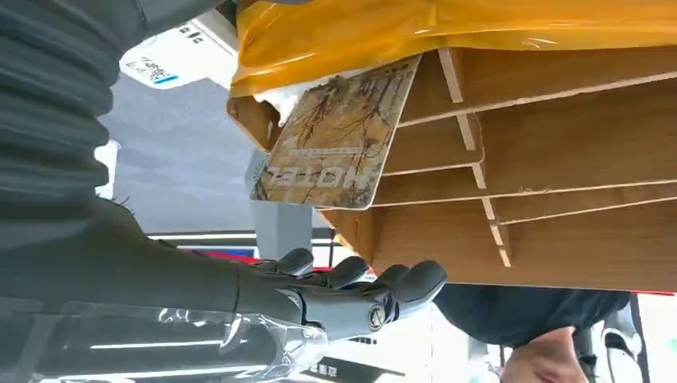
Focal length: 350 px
**Estimate how far from the lens the point at (408,105) is.
A) 235 millimetres
B) 134 millimetres**
B) 134 millimetres

**Between the point at (536,20) and the tray at (560,159), which is nearer the lens?
A) the tray at (560,159)
B) the point at (536,20)**
B) the point at (536,20)

**Not the pixel distance, the real one: how far is the point at (536,20) from the tray at (560,159)?
A) 141 millimetres
B) 68 millimetres
C) 33 millimetres**
B) 68 millimetres

**I'd like the distance from the camera to the point at (360,242).
A) 527 millimetres
B) 250 millimetres**
B) 250 millimetres

**Which one is closer to the lens, the point at (610,172) or the point at (441,246), in this image?
A) the point at (610,172)
B) the point at (441,246)**
A) the point at (610,172)

